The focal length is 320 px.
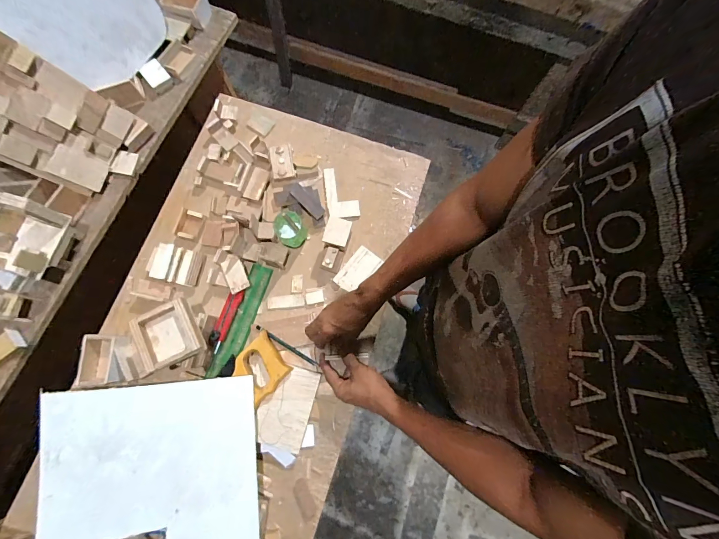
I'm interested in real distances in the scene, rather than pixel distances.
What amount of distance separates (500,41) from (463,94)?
0.348 metres

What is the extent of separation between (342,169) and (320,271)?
9.62 inches

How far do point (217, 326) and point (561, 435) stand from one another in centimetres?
59.4

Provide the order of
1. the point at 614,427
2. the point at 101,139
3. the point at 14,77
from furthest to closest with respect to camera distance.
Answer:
the point at 101,139 > the point at 14,77 > the point at 614,427

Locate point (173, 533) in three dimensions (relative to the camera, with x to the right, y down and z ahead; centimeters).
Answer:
(-29.9, 42.4, 51.4)

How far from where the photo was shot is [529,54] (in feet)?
3.842

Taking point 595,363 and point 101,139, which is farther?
point 101,139

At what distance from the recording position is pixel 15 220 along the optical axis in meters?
0.599

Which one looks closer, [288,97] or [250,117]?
[250,117]

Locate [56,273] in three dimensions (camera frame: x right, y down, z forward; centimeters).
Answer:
(-60.7, 0.8, 64.1)

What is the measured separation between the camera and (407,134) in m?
1.681

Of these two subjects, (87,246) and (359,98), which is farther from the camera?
(359,98)

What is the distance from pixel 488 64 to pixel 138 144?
130.4cm

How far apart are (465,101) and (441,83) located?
0.153 metres

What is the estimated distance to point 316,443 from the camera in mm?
596

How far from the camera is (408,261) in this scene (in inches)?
18.98

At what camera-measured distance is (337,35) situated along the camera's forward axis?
5.086 ft

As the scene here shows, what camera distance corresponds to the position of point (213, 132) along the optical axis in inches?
28.91

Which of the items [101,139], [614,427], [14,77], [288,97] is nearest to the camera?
[614,427]

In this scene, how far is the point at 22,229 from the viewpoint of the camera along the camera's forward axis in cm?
59.4

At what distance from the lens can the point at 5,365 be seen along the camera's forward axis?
1.965ft

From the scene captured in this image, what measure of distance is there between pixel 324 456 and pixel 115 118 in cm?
80.5

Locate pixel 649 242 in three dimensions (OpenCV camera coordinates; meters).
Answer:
(0.172, -0.016, 0.190)
